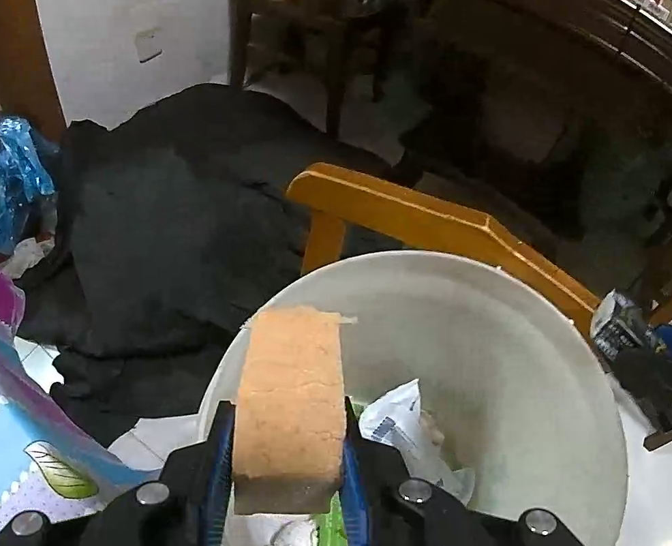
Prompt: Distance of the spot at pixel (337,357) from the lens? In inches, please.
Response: 4

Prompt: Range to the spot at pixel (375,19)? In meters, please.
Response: 1.17

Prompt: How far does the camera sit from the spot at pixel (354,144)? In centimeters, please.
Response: 127

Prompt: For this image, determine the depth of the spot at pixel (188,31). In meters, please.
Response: 1.08

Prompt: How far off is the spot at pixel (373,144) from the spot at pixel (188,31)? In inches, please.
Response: 27

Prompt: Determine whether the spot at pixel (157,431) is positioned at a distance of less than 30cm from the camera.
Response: No

